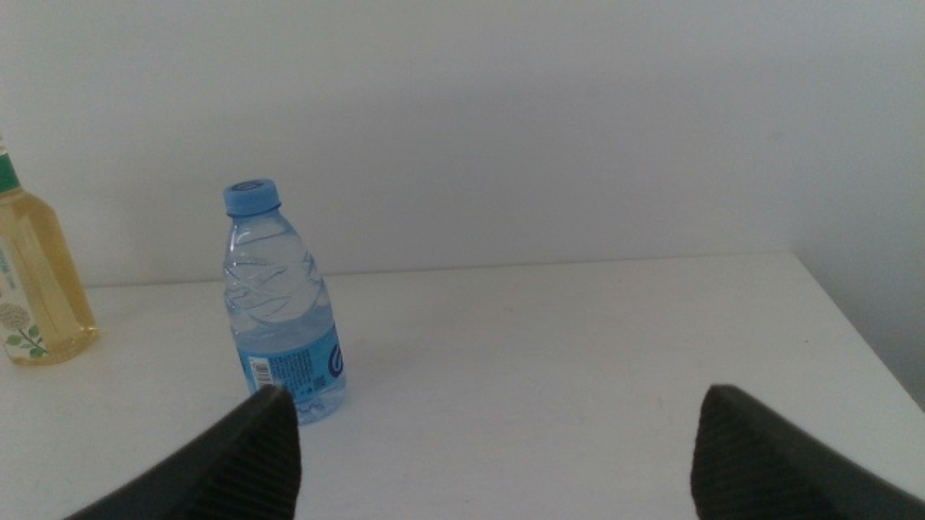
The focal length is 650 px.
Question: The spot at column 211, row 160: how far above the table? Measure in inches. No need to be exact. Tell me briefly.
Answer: The spot at column 211, row 160 is 5 inches above the table.

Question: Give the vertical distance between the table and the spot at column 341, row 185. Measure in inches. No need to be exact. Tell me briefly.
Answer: Measured up from the table, the spot at column 341, row 185 is at 4 inches.

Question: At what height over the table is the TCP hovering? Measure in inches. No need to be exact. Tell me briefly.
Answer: To bring its tips level with the table, the hand must descend 7 inches.

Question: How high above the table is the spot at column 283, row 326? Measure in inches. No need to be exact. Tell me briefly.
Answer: The spot at column 283, row 326 is 3 inches above the table.

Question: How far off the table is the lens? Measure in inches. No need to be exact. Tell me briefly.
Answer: The lens's height over the table is 10 inches.

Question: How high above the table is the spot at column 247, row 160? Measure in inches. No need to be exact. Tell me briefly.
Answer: Relative to the table, the height of the spot at column 247, row 160 is 5 inches.

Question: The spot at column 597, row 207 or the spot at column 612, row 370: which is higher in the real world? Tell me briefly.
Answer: The one that's higher is the spot at column 597, row 207.

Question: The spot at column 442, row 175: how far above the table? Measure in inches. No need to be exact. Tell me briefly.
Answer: Relative to the table, the height of the spot at column 442, row 175 is 4 inches.

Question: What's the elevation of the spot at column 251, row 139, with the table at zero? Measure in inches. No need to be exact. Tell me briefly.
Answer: Measured up from the table, the spot at column 251, row 139 is at 6 inches.

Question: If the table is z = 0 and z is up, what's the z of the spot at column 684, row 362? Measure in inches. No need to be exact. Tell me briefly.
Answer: Relative to the table, the height of the spot at column 684, row 362 is 0 inches.

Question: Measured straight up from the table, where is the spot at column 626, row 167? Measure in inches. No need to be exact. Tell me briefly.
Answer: The spot at column 626, row 167 is 4 inches above the table.

